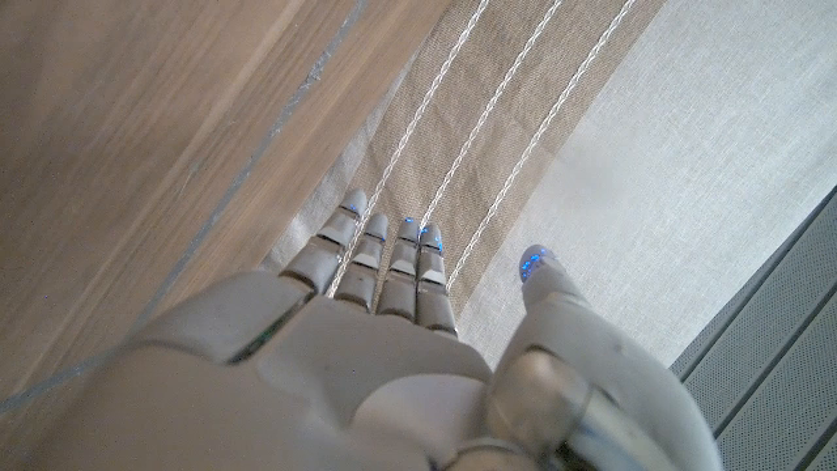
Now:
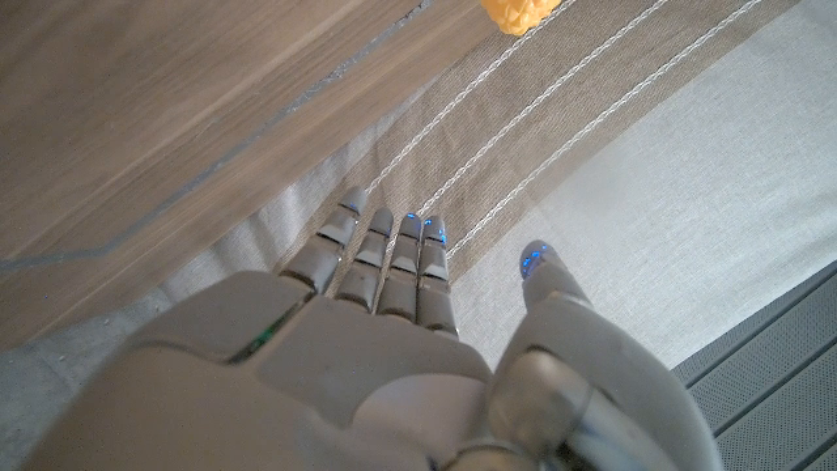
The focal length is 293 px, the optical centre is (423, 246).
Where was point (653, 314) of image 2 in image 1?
[710, 234]
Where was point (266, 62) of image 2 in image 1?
[231, 80]
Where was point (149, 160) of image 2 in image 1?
[135, 236]
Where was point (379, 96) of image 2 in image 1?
[362, 91]
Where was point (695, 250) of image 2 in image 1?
[741, 151]
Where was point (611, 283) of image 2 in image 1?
[656, 215]
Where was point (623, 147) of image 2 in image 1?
[635, 63]
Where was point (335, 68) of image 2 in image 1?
[310, 69]
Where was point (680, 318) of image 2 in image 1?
[742, 229]
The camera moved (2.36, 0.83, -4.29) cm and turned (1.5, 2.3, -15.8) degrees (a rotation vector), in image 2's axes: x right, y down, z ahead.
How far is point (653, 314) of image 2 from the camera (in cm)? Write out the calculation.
In image 1: (710, 234)
Lens distortion: small
Corrected for the turn = (710, 234) rotated by (-1.5, -2.3, 15.8) degrees = (680, 316)
Shift in x = 680 − 653 = 27 px
Pixels from centre = 680 − 423 = 257 px
Depth = (focal length × move right − pixels from centre × move ahead) / shift = (293 × 2.36 − 257 × (-4.29)) / 27 = (691.48 − (-1102.53)) / 27 = 1794.01 / 27 = 66.4 cm
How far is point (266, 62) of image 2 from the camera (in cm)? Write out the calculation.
In image 1: (231, 80)
Lens distortion: small, but non-square pixels can throw off triangulation
Depth ≈ 23.9 cm
